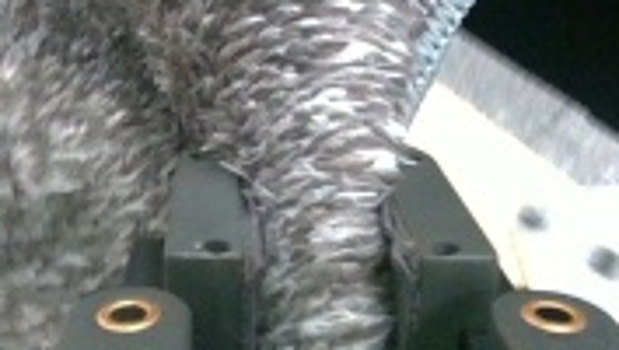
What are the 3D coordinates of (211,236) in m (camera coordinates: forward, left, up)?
(0.087, 0.011, -0.007)

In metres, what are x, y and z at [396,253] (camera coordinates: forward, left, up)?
(0.091, -0.010, -0.009)

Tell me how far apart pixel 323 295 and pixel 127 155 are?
57mm

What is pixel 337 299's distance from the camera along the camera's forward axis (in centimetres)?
9.2

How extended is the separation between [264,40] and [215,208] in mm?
25

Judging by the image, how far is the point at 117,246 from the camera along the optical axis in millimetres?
129

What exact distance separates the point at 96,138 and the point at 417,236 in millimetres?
73

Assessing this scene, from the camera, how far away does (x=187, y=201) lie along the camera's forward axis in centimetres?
9.6

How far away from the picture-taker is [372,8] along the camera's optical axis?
103mm

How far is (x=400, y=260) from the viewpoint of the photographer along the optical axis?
89mm

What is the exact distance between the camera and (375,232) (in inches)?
3.80

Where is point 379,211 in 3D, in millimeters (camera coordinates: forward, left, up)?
(98, -9, -5)

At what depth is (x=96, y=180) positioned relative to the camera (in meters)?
0.134

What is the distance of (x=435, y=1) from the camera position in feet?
0.384

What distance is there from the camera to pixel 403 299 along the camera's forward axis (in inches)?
3.43

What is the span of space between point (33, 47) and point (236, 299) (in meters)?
0.088
